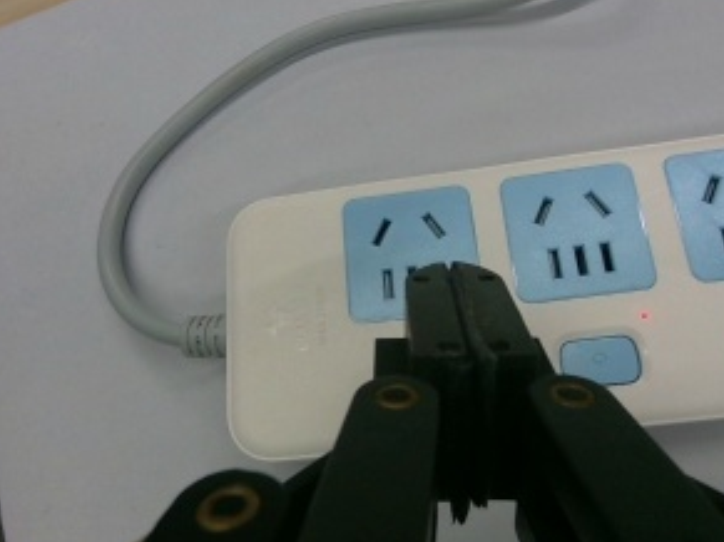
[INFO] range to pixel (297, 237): 148 millimeters
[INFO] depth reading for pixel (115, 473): 170 millimeters
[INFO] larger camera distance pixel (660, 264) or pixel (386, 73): Pixel (386, 73)
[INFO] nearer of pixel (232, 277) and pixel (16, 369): Pixel (232, 277)
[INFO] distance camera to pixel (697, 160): 131 millimeters
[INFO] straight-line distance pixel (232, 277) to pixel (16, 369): 94 millimeters
